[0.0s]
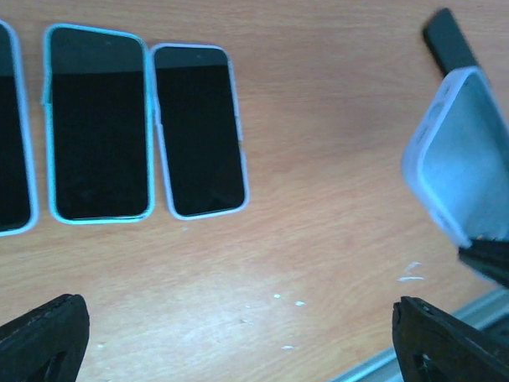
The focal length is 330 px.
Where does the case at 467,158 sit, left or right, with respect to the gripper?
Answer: Right
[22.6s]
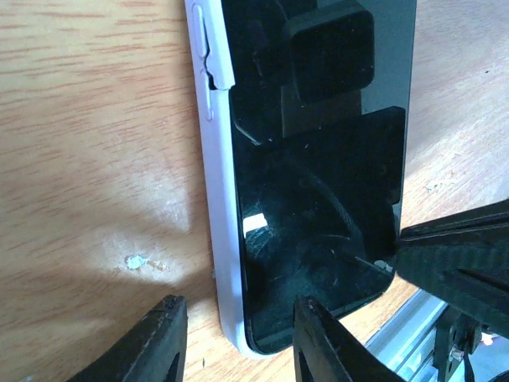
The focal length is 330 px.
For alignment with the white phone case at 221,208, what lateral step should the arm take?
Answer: 0.5 cm left
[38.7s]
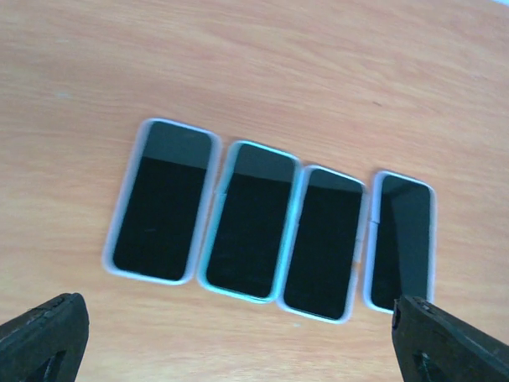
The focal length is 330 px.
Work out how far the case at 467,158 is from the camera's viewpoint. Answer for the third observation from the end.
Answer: About 22.3 cm
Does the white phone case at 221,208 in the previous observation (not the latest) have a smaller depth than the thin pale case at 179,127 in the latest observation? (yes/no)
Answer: Yes
